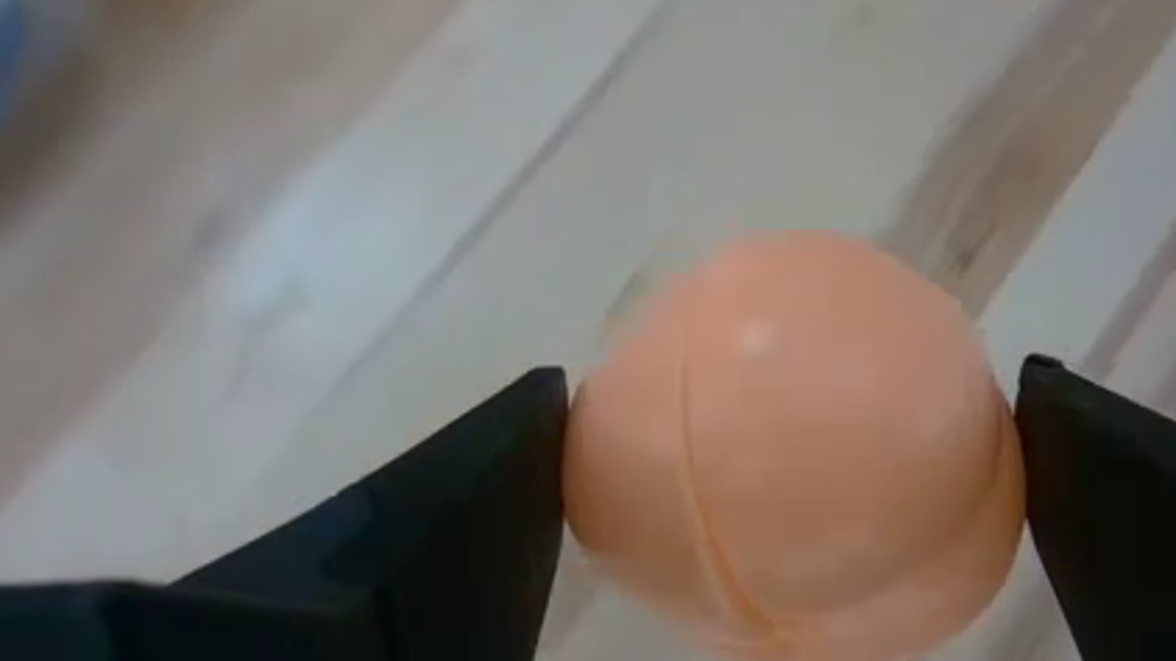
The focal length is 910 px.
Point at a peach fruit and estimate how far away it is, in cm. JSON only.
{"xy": [795, 447], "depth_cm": 8.8}
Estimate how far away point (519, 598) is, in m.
0.086
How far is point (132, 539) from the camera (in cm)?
23.2
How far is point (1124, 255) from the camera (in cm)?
28.6
